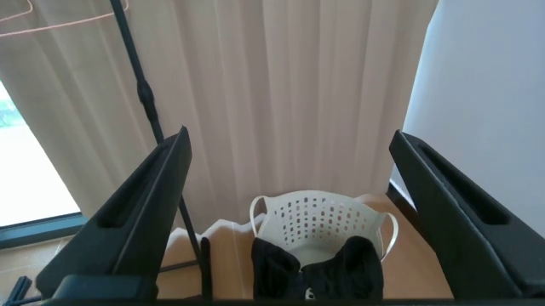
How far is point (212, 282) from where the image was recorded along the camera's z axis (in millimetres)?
1107

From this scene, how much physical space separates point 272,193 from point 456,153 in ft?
2.513

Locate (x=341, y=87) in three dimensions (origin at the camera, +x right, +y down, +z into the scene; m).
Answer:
(0.284, -0.262, 1.097)

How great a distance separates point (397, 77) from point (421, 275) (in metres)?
0.803

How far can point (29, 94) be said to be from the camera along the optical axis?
853 mm

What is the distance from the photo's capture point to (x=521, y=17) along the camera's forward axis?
28.66 inches

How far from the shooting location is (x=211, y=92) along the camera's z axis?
999mm

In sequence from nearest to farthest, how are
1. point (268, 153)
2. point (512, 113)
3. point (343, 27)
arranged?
point (512, 113) < point (343, 27) < point (268, 153)

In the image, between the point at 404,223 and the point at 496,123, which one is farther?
the point at 404,223

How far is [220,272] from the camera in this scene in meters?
1.169

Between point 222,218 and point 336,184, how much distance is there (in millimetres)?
600

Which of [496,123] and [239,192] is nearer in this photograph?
[496,123]

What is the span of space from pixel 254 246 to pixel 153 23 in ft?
2.495

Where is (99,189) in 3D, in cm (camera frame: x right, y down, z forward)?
(-67.9, 14.0, 109.0)

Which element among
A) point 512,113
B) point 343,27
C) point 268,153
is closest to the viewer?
point 512,113

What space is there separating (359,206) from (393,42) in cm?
63.5

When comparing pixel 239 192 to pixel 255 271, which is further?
pixel 239 192

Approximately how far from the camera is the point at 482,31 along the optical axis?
83.4cm

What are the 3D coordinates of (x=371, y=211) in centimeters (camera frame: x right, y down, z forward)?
(36.9, 21.0, 100.5)

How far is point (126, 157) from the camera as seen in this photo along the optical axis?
40.86 inches

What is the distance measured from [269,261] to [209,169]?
1.736ft

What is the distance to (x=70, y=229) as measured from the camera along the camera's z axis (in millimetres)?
1366

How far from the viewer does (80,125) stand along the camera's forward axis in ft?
3.167
